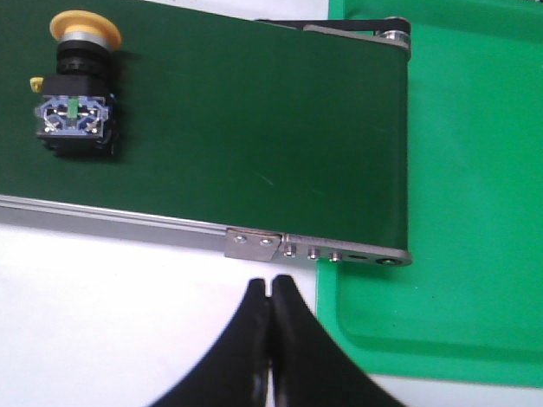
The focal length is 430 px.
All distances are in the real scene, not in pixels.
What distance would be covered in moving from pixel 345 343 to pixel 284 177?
115 millimetres

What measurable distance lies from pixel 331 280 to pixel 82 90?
0.19 meters

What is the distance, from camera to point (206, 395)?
0.211ft

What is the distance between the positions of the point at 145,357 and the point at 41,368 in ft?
0.21

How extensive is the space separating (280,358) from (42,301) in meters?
0.25

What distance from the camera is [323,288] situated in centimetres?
28.6

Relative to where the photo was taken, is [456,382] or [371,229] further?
[456,382]

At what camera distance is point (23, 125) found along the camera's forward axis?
0.25 meters

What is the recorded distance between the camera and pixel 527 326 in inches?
12.74

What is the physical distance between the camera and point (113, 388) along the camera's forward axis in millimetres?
273

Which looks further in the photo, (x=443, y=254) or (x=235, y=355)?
(x=443, y=254)

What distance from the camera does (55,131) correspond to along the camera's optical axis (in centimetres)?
22.7

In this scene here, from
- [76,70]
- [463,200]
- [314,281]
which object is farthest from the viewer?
[463,200]

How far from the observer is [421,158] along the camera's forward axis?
1.173ft

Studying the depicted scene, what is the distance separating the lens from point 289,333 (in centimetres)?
8.4

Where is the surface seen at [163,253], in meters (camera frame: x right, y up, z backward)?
(-0.077, -0.035, -0.305)

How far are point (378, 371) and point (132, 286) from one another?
0.17 metres

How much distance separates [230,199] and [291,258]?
87 mm

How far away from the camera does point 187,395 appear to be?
0.06 metres

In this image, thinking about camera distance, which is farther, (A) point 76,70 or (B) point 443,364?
(B) point 443,364

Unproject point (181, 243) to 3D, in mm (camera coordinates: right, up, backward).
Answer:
(-65, -29, -308)

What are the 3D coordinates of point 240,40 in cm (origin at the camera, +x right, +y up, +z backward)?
(-2.1, 11.1, -28.8)

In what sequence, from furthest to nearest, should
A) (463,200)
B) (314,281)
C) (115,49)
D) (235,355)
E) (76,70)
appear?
1. (463,200)
2. (314,281)
3. (115,49)
4. (76,70)
5. (235,355)
